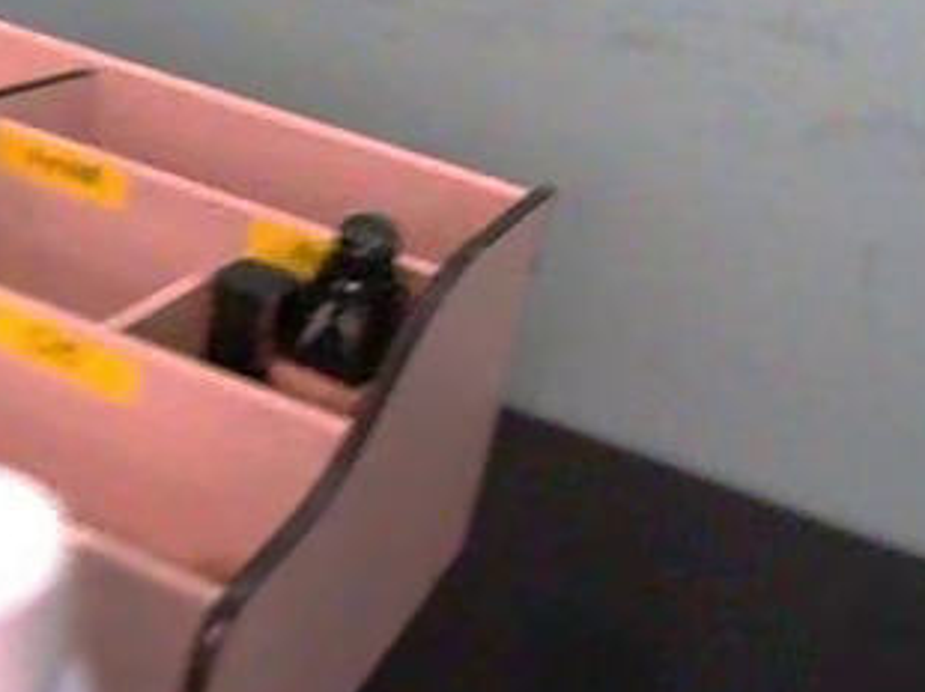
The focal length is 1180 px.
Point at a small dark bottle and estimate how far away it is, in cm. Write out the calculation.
Pixel: (341, 320)
Edge pixels: (316, 368), (389, 221)
Span in pixels = √((389 − 316)² + (368 − 221)²) = 164 px
Real span ≈ 4.1 cm
Depth = focal length × real span / span in pixels = 1180 × 4.1 / 164 = 29.5 cm
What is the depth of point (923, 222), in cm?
43.9
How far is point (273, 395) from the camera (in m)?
0.29
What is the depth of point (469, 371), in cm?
34.8
